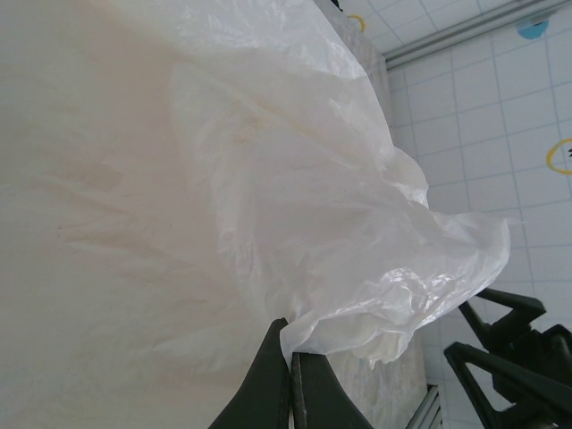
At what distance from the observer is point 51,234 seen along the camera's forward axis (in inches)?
7.63

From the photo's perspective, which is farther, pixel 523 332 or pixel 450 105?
pixel 450 105

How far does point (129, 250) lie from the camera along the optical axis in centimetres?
23.0

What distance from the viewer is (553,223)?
633mm

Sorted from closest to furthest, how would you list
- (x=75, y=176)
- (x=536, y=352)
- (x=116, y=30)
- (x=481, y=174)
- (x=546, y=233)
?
1. (x=75, y=176)
2. (x=116, y=30)
3. (x=536, y=352)
4. (x=546, y=233)
5. (x=481, y=174)

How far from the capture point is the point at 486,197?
692mm

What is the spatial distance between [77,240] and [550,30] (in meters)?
0.828

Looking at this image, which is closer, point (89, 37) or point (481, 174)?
point (89, 37)

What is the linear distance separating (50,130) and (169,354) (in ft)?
0.531

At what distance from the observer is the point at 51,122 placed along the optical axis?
20.1 cm

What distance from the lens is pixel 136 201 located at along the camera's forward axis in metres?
0.237

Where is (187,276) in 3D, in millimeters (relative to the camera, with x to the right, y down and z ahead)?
(-73, 45, 263)

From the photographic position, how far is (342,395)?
0.191ft

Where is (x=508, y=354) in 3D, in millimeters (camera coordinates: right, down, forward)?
(204, 126, 315)

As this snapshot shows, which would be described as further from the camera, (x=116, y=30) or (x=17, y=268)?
(x=116, y=30)

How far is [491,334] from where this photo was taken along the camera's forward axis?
1.068 ft

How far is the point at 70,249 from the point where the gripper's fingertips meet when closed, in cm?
16.4

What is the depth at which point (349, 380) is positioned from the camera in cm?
44.4

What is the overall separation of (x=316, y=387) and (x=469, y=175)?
75.7 cm

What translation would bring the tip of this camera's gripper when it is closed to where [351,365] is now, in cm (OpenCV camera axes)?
(8.5, 16.0, 35.6)

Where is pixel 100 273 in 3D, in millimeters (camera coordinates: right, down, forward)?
(-113, 35, 212)

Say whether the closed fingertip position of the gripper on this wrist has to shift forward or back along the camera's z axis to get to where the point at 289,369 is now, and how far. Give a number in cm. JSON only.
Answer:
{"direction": "back", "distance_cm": 2.5}

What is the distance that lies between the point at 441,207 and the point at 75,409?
71.6cm

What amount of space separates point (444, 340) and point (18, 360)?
2.450 feet

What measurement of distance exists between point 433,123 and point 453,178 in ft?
0.414

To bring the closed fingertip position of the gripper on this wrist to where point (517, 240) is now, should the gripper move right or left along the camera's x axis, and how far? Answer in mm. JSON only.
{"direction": "right", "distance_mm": 443}

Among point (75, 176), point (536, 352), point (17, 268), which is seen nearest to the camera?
point (17, 268)
